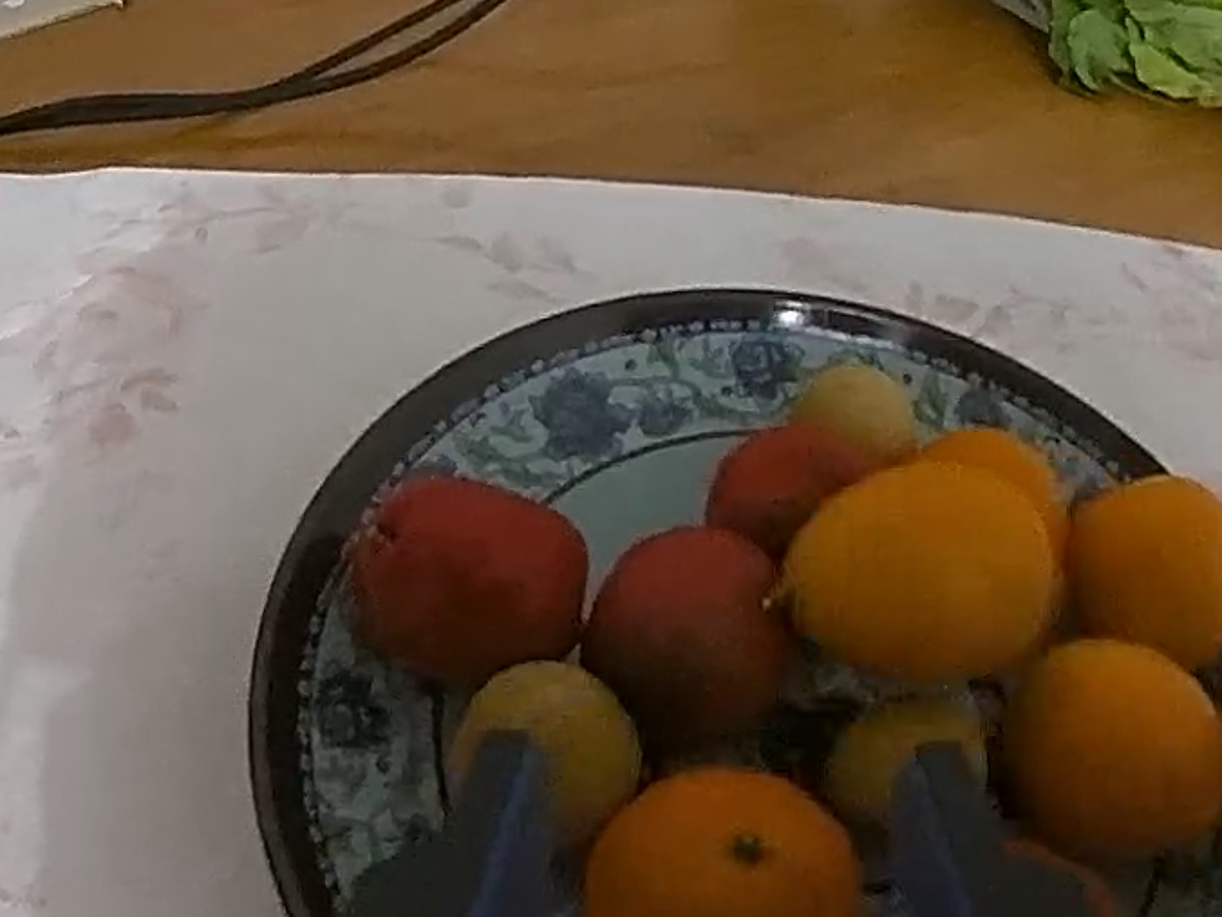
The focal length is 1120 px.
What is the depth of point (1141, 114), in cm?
36.9
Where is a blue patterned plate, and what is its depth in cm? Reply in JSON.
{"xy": [613, 409], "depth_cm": 20.6}
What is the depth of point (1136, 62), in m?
0.375
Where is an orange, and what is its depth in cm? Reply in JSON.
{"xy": [723, 890], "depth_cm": 12.6}
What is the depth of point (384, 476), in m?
0.178
